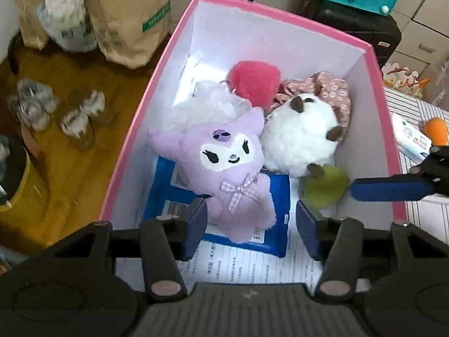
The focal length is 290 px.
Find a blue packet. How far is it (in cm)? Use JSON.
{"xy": [169, 194], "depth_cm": 24.3}
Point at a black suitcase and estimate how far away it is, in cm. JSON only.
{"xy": [375, 29], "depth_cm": 84.0}
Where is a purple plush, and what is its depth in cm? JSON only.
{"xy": [221, 159], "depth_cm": 22.6}
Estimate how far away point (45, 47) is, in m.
1.094
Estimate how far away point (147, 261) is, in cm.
7.3
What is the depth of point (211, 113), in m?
0.279
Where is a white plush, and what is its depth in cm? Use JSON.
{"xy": [293, 139], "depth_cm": 26.1}
